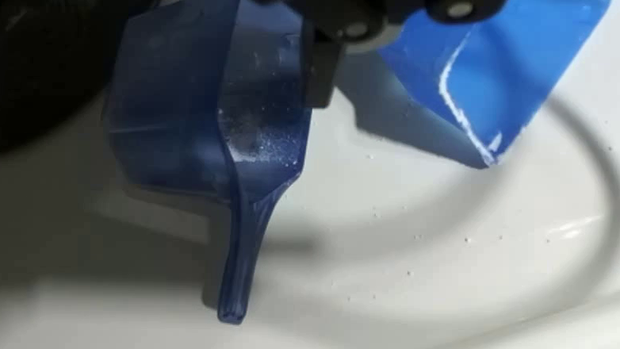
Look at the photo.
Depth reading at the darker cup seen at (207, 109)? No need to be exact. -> Somewhere near 205 millimetres.
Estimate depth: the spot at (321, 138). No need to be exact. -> I'd say 251 millimetres.
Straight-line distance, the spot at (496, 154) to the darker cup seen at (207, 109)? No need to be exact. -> Around 106 millimetres.
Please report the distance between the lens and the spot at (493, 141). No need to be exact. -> It's roughly 221 millimetres from the lens.
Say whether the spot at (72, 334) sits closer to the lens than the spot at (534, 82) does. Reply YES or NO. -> NO
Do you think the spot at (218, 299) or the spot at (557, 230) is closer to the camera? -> The spot at (557, 230) is closest.
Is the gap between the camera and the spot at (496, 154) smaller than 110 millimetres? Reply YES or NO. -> NO
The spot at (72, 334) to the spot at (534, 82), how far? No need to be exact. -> About 229 millimetres.
